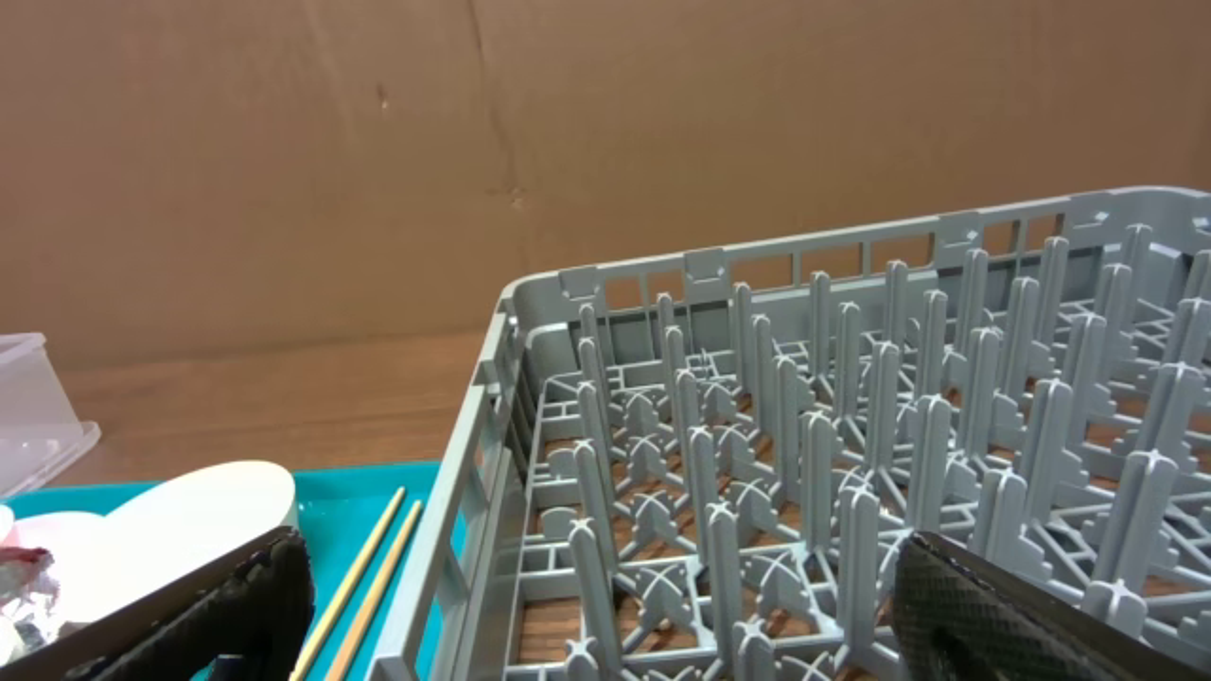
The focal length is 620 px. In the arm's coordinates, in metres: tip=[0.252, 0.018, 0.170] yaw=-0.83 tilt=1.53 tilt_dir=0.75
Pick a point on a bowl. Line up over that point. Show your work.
Bowl: pixel (171, 511)
Going straight down, the gripper lands: below the picture
Offset right in the picture ≈ -0.276 m
Offset up in the picture ≈ 0.202 m
Picture right, in the arm's axes = (cos(yaw), sin(yaw)) = (cos(-0.83), sin(-0.83)) = (0.675, -0.738)
Picture up, in the arm's axes = (-sin(yaw), cos(yaw)) = (0.738, 0.675)
Move = offset right · picture right + offset up · picture up = -0.276 · (0.675, -0.738) + 0.202 · (0.738, 0.675) = (-0.037, 0.340) m
New position = tip + move = (0.252, 0.018) + (-0.037, 0.340) = (0.215, 0.358) m
Distance to move = √((-0.037)² + 0.340²) = 0.342 m
Lined up already (within 0.02 m)? 0.342 ≥ 0.02, so no
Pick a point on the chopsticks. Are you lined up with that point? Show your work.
Chopsticks: pixel (354, 577)
Going straight down, the gripper lands: below the picture
Offset right in the picture ≈ -0.166 m
Offset up in the picture ≈ 0.177 m
Picture right, in the arm's axes = (cos(yaw), sin(yaw)) = (cos(-0.83), sin(-0.83)) = (0.675, -0.738)
Picture up, in the arm's axes = (-sin(yaw), cos(yaw)) = (0.738, 0.675)
Move = offset right · picture right + offset up · picture up = -0.166 · (0.675, -0.738) + 0.177 · (0.738, 0.675) = (0.019, 0.242) m
New position = tip + move = (0.252, 0.018) + (0.019, 0.242) = (0.271, 0.260) m
Distance to move = √(0.019² + 0.242²) = 0.243 m
Lined up (within 0.02 m)? 0.243 ≥ 0.02, so no
